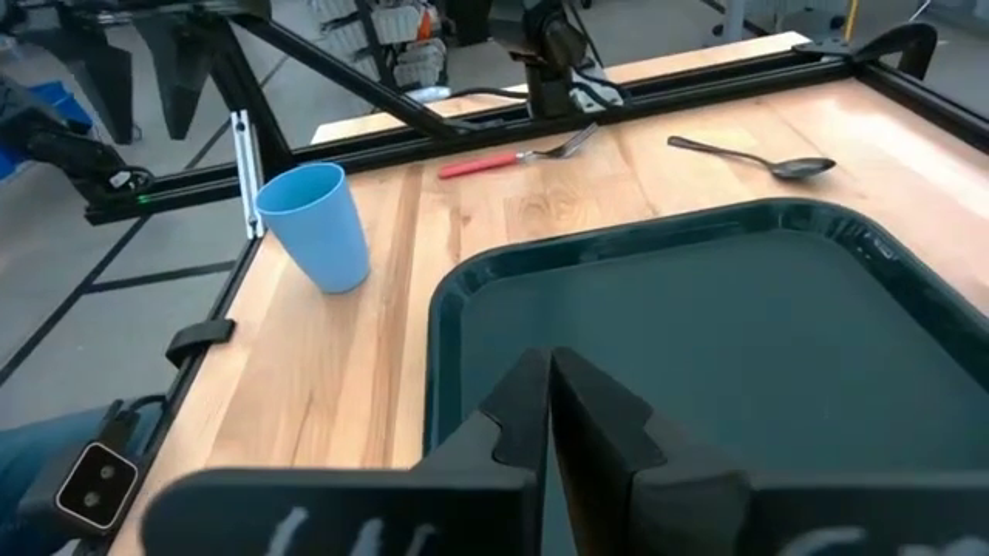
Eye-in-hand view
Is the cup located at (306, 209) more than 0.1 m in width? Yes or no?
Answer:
no
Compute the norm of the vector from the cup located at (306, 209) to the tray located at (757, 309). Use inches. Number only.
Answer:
13.6
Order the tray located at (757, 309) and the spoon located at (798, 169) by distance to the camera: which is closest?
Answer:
tray
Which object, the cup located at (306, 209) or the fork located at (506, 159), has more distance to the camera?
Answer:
fork
